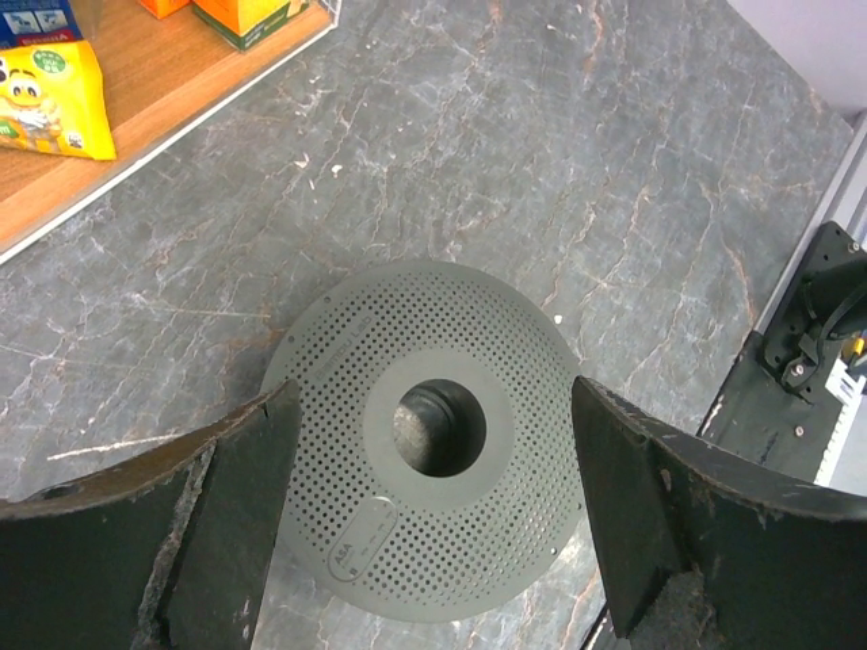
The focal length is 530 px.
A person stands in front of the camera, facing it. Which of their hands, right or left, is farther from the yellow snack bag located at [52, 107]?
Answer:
Left.
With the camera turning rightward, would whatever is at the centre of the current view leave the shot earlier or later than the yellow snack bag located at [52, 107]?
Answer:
Later.
